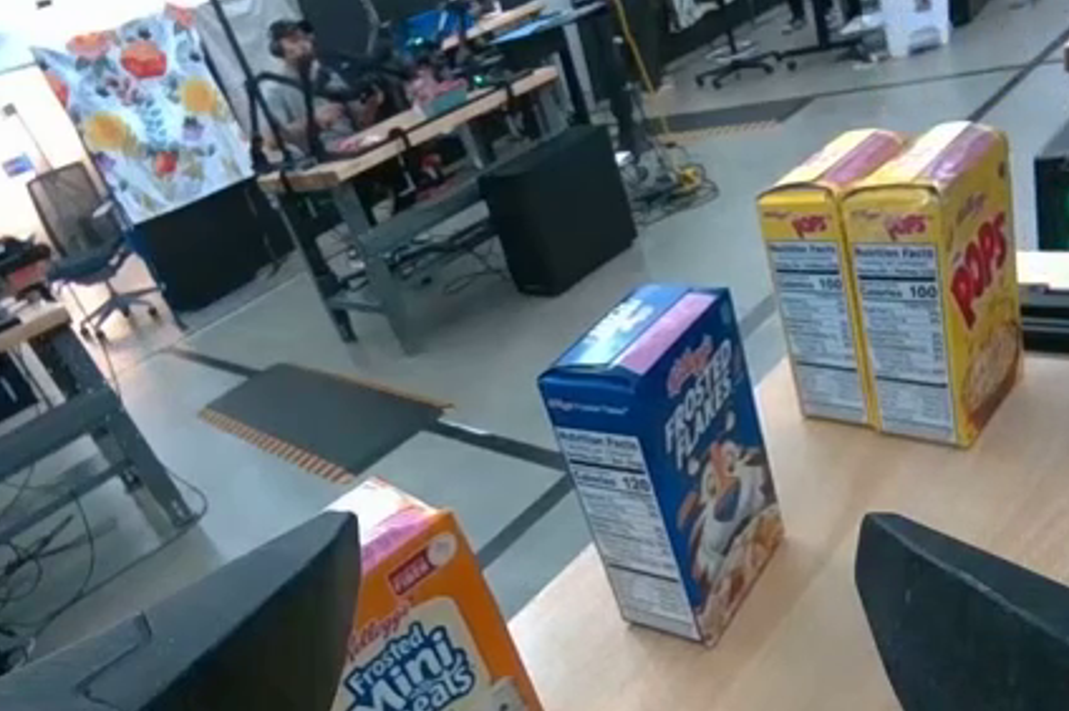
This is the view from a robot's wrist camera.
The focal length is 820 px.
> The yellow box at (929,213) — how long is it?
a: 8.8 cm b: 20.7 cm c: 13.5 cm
c
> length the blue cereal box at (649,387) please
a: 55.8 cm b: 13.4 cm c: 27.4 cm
b
